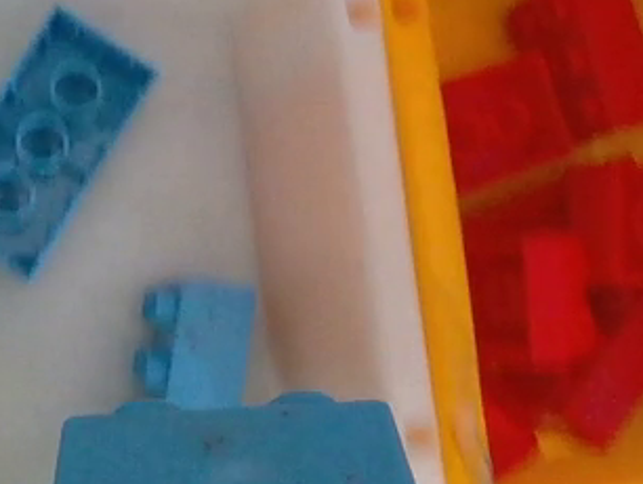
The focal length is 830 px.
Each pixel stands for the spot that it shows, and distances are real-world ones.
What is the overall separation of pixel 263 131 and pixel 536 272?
0.258ft

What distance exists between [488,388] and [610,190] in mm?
61

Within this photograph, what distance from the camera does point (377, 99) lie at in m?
0.173

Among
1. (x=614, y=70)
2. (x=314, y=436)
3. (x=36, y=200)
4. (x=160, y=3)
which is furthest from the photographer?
(x=614, y=70)

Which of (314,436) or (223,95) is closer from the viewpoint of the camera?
(314,436)

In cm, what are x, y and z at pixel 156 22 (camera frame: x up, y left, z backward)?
(6.3, 4.8, -23.3)

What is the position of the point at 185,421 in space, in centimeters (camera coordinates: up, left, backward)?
(-1.7, 1.3, -7.7)

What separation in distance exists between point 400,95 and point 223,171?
0.081 metres

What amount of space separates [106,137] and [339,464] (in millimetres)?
154

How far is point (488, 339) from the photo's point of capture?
21.9 centimetres

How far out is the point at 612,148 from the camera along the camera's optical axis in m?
0.264

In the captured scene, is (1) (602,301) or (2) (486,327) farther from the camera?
(1) (602,301)

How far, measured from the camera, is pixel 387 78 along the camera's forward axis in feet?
0.571

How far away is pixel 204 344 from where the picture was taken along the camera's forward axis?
0.670 ft

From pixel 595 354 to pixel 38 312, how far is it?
0.155m

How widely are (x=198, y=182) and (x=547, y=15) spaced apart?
0.115 meters

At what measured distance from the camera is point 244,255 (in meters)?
0.241

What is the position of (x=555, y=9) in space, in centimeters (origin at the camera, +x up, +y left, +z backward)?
(6.8, -6.8, -24.9)

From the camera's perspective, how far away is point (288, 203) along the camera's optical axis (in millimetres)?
211

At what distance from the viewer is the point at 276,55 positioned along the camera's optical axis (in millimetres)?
205

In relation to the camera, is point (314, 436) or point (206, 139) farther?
point (206, 139)

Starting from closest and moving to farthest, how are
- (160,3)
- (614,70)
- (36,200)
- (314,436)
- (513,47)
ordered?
(314,436), (36,200), (160,3), (614,70), (513,47)

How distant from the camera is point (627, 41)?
0.248 metres
